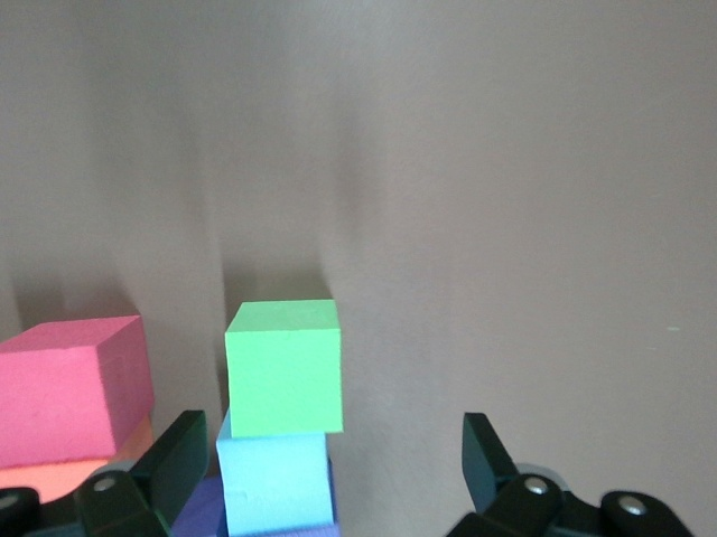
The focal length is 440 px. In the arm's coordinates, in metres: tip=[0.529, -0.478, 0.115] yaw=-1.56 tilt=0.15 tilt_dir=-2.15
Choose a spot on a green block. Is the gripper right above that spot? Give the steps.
Green block: at (285, 365)
Where the gripper would land: (327, 375)
Offset right in the picture: about -0.021 m
Offset up in the picture: about 0.006 m
Picture right, in the arm's axes = (cos(yaw), sin(yaw)) = (cos(-1.56), sin(-1.56)) = (0.011, -1.000)
Picture up, in the arm's axes = (-sin(yaw), cos(yaw)) = (1.000, 0.011)
Move = offset right * picture right + offset up * picture up = -0.021 * (0.011, -1.000) + 0.006 * (1.000, 0.011) = (0.006, 0.021) m
New position = tip + move = (0.529, -0.478) + (0.006, 0.021) = (0.535, -0.457) m
Length of the move = sqrt(0.006^2 + 0.021^2) = 0.022 m
Lined up (within 0.02 m)? 0.022 >= 0.02, so no
